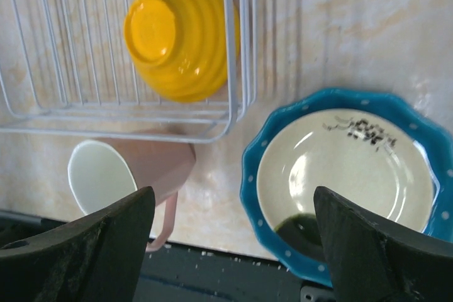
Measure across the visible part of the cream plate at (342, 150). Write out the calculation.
True size ≈ 14.6 cm
Edge pixels: (259, 168), (430, 171)
Apparent size = √((430 − 259)² + (171 − 168)²) = 171 px
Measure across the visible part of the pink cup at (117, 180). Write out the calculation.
True size ≈ 11.1 cm
Edge pixels: (68, 165), (176, 200)
Apparent size = √((176 − 68)² + (200 − 165)²) = 114 px
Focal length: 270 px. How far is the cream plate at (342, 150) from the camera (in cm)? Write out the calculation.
Distance from the camera = focal length × true size ÷ apparent size = 270 × 14.6 ÷ 171 = 23.1 cm
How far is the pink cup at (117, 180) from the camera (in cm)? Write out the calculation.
Distance from the camera = focal length × true size ÷ apparent size = 270 × 11.1 ÷ 114 = 26.3 cm
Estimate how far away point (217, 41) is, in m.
0.24
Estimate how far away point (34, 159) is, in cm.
44.6
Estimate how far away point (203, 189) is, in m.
0.34
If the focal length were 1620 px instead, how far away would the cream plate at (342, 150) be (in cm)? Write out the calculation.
Distance from the camera = focal length × true size ÷ apparent size = 1620 × 14.6 ÷ 171 = 138.3 cm
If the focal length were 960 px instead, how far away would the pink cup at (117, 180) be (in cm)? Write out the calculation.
Distance from the camera = focal length × true size ÷ apparent size = 960 × 11.1 ÷ 114 = 93.5 cm
